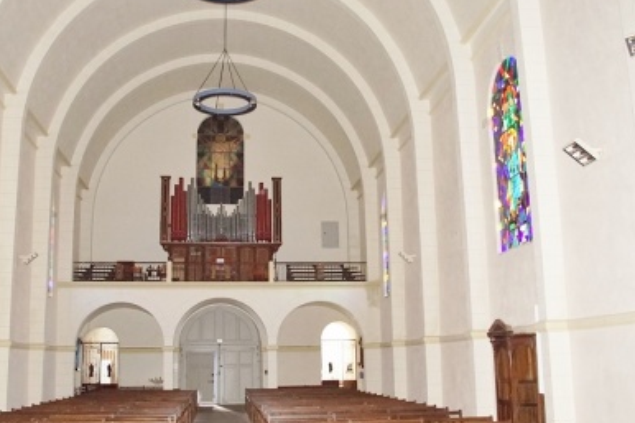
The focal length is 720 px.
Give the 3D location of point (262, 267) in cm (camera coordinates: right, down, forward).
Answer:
(-177, 178, 2288)

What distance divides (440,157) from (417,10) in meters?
3.19

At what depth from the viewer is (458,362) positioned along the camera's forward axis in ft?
47.1

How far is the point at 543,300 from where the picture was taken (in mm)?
10334

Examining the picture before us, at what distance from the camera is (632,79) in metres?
7.86

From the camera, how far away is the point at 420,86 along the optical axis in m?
16.7

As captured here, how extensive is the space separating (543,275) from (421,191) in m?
6.29

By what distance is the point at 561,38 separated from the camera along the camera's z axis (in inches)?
410

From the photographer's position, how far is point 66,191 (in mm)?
21297

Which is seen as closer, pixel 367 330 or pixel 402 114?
pixel 402 114

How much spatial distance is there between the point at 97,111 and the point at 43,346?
7644mm

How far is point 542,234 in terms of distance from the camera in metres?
10.5

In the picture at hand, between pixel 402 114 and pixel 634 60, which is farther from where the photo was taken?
pixel 402 114

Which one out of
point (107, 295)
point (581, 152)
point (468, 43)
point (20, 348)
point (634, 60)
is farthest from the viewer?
point (107, 295)

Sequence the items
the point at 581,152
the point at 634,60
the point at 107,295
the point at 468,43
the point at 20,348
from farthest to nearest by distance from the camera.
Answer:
the point at 107,295, the point at 20,348, the point at 468,43, the point at 581,152, the point at 634,60

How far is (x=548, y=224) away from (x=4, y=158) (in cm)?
1117

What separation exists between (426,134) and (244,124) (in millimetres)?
10906

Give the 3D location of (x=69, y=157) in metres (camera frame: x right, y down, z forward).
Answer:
(-7.47, -1.64, 21.34)

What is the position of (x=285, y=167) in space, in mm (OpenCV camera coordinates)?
(-1180, -1616, 26134)

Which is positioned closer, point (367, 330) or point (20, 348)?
point (20, 348)

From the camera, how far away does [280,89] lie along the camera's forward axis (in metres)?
24.5

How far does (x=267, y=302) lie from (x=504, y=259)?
33.8 feet

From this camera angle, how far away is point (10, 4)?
1373 centimetres
